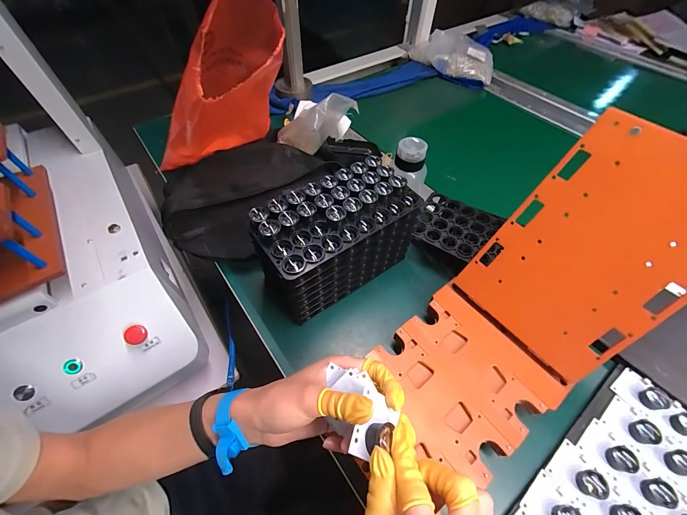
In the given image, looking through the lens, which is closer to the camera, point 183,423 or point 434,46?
point 183,423

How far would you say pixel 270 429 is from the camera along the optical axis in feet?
0.818

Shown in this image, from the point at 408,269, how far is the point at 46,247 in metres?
0.535

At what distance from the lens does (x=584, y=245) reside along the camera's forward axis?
0.299m

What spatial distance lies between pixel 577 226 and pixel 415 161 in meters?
0.220

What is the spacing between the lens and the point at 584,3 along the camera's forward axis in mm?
1095

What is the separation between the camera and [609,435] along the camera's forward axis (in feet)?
1.029

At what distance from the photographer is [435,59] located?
0.777m

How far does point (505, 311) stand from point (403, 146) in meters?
0.265

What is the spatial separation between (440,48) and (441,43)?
14mm

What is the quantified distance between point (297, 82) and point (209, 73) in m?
0.247

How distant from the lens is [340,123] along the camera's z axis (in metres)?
0.537

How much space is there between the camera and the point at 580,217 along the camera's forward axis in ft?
0.980

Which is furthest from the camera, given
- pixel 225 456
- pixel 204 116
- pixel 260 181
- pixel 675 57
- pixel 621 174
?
pixel 675 57

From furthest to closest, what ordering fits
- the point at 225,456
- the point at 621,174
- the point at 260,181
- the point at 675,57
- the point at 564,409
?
the point at 675,57
the point at 260,181
the point at 564,409
the point at 621,174
the point at 225,456

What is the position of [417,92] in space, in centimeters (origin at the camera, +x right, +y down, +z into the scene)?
(19.4, -43.1, 76.1)

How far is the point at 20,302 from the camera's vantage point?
15.26 inches

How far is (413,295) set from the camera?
16.49 inches

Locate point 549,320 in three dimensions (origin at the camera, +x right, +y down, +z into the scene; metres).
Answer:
(0.226, 0.069, 0.320)

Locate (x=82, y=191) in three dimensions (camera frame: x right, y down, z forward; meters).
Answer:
(-0.572, -0.145, 0.637)

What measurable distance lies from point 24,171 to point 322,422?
0.635 m

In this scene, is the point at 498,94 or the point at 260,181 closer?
the point at 260,181

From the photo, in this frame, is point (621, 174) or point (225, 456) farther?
point (621, 174)
